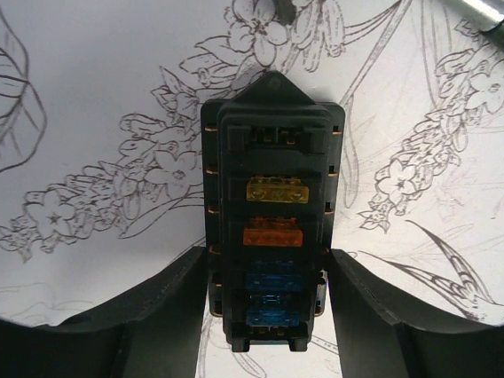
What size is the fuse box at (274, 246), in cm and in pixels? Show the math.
True span ≈ 10.0 cm
Endpoints: (272, 72), (276, 342)
Apparent span = sqrt((276 - 272)^2 + (342 - 72)^2) = 270 px
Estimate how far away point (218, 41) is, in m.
0.12
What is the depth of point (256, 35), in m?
0.12
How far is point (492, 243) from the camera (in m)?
0.17
